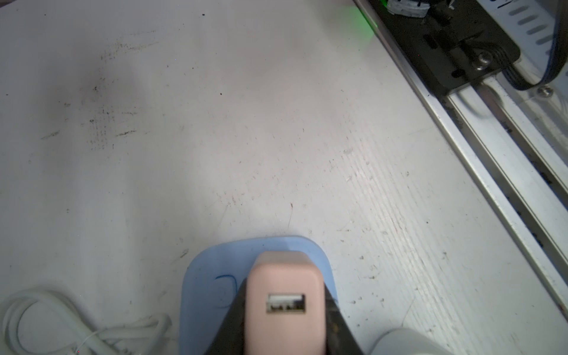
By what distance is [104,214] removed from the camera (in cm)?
17.8

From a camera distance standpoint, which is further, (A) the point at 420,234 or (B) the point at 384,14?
(B) the point at 384,14

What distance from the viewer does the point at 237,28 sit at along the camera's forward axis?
0.693 ft

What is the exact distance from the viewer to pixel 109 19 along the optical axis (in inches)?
9.35

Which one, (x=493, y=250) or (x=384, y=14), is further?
(x=384, y=14)

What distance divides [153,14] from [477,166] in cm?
35.2

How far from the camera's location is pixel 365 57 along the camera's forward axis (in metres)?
0.186

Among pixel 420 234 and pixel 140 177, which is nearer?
pixel 420 234

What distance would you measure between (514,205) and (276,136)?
0.184 meters

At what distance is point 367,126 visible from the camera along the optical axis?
170 millimetres

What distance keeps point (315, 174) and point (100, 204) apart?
194mm

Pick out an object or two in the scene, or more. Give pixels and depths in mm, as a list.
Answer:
- pink plug (284, 274): 69 mm
- scratched white table (215, 123): 187 mm

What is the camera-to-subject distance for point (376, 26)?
0.193 m

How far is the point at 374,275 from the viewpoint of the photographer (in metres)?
0.143

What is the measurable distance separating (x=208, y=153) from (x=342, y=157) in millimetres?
117

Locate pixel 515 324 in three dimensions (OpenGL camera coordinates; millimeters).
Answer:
(149, -91, -128)

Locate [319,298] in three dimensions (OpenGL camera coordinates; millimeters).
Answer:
(13, -40, -68)

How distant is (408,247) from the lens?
5.70 inches
